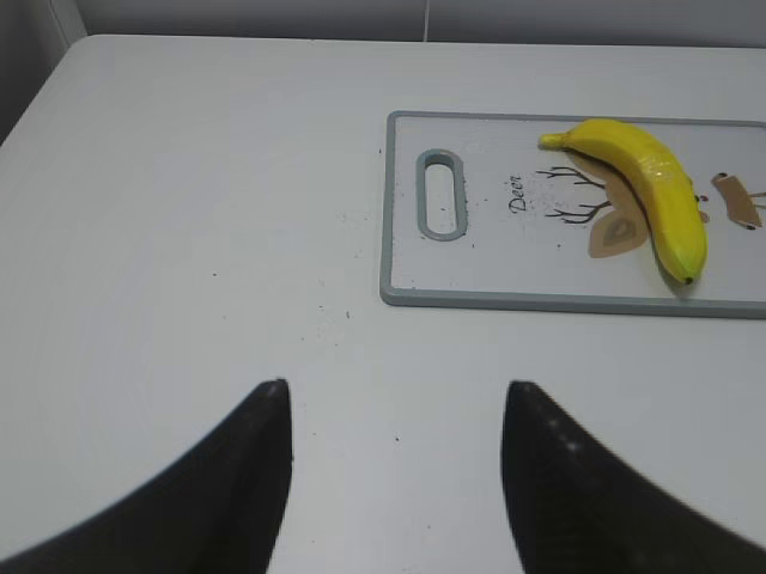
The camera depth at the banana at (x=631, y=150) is 48.5 cm.
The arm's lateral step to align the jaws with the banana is 19.6 cm right.
